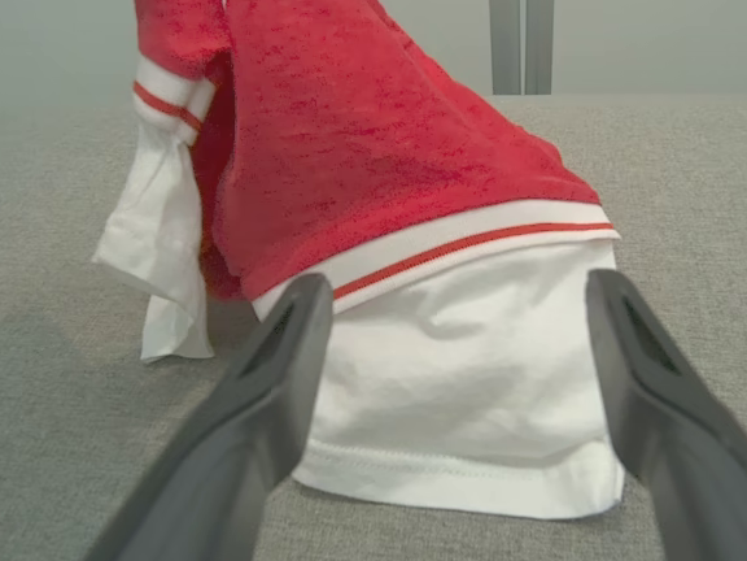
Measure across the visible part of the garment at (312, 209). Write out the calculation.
Physical span ≈ 15.4 cm
Edge pixels: (176, 353), (445, 71)
Span in pixels = √((445 - 176)² + (353 - 71)²) = 390 px
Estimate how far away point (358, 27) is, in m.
0.199
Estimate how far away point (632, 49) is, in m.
0.757
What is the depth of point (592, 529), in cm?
20.2
